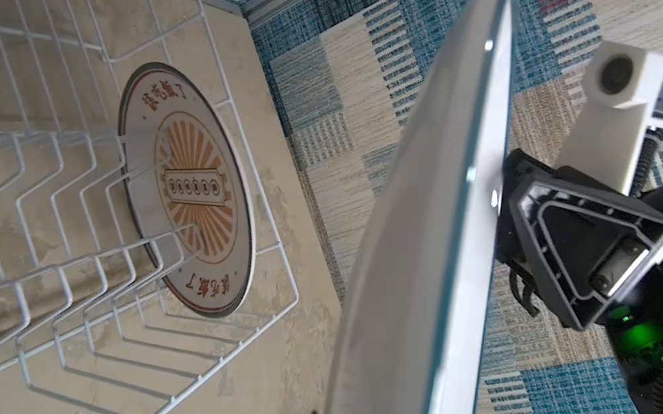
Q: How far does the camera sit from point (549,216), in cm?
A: 21.0 cm
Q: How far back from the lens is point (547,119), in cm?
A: 65.3 cm
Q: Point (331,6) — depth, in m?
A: 0.758 m
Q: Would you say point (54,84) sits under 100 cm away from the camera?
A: yes
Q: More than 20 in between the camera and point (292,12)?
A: yes
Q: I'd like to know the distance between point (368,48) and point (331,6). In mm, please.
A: 95 mm
